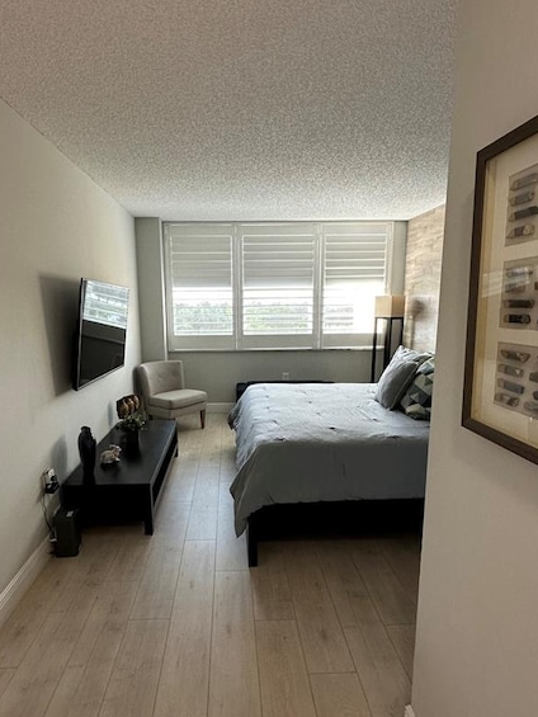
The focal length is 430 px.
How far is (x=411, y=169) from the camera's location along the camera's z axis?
3.51 meters

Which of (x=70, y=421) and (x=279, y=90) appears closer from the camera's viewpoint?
(x=279, y=90)

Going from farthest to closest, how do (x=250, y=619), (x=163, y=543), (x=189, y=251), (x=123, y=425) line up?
(x=189, y=251) > (x=123, y=425) > (x=163, y=543) > (x=250, y=619)

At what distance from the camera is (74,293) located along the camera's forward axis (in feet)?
9.70

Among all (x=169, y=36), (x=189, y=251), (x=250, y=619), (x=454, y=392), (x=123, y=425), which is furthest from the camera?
(x=189, y=251)

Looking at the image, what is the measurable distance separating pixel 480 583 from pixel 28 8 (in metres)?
2.22

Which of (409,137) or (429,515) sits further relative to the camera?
(409,137)

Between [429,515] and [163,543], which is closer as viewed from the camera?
[429,515]

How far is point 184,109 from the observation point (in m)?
2.30

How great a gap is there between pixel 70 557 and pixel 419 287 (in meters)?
4.59

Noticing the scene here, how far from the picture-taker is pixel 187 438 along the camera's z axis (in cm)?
472

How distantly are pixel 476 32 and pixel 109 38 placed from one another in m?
1.31

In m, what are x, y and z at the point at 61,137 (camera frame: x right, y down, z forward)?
(-1.27, -1.33, 2.61)

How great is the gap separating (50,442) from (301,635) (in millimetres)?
1768

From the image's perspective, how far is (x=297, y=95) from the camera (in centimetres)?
220

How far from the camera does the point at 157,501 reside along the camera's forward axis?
3119 millimetres

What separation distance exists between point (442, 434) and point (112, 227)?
379 cm

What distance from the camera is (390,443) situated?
260cm

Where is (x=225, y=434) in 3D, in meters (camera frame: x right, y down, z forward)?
(-0.52, 0.89, 4.85)

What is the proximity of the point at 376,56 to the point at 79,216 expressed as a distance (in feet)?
7.43

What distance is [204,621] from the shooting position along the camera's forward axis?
6.40 ft

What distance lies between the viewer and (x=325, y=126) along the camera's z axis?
2.59 m

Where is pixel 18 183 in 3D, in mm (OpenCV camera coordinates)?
(-1328, -912, 2235)
